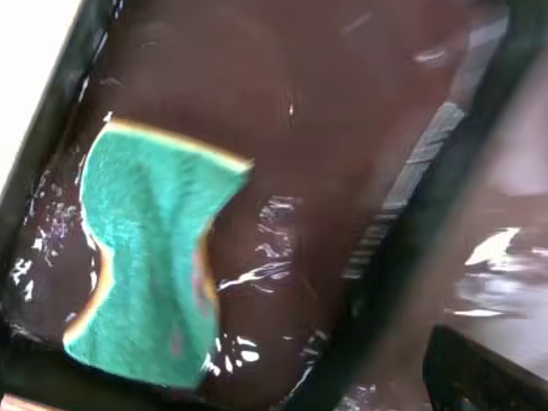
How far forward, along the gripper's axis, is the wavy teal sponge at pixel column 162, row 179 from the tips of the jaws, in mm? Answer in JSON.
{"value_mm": 100}
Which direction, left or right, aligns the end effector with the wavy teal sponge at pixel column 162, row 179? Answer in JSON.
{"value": "left"}
